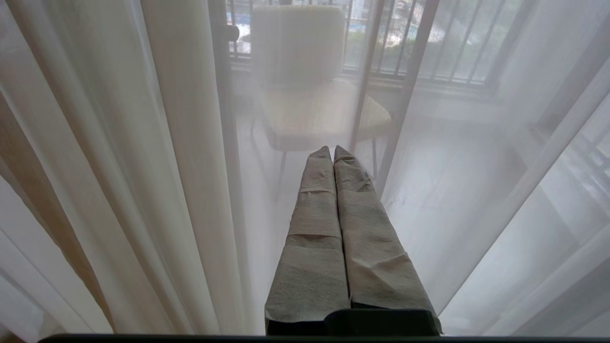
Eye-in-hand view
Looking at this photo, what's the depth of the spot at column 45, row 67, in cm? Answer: 32.6 cm
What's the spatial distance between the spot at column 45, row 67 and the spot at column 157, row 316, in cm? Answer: 56.1 cm
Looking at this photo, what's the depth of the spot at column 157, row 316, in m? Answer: 0.686 m
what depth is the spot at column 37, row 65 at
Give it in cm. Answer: 32.2 cm
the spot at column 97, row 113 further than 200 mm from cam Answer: yep
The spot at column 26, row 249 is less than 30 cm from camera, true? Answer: nope
